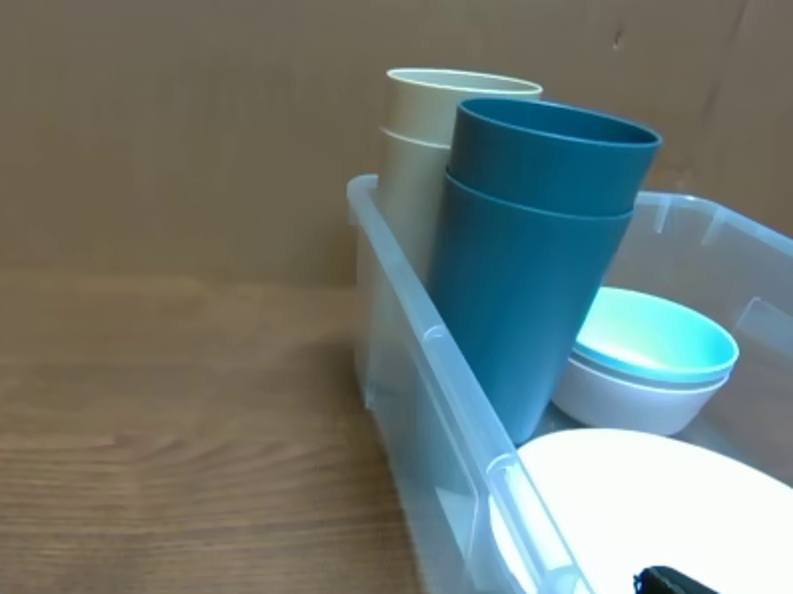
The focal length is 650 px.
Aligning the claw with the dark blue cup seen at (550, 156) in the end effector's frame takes 9.4 cm to the right and 3.1 cm up.
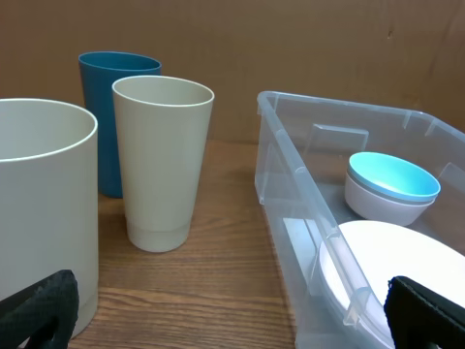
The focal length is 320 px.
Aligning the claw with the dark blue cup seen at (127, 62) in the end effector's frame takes 13.2 cm to the left and 2.7 cm up.
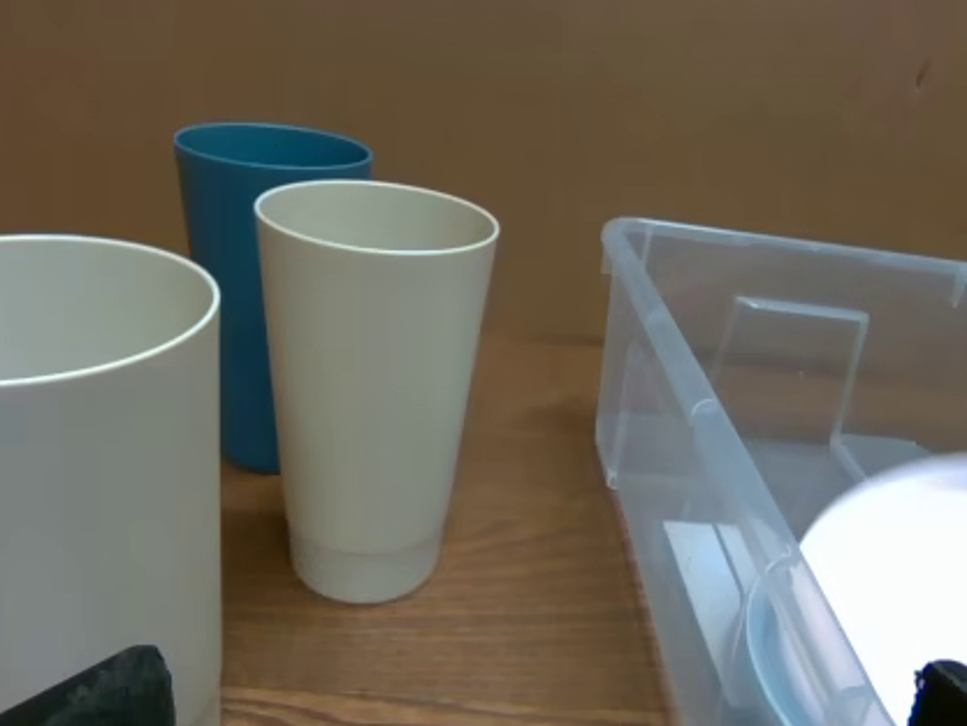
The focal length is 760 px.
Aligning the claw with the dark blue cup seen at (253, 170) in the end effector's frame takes 12.3 cm to the left and 2.8 cm up.
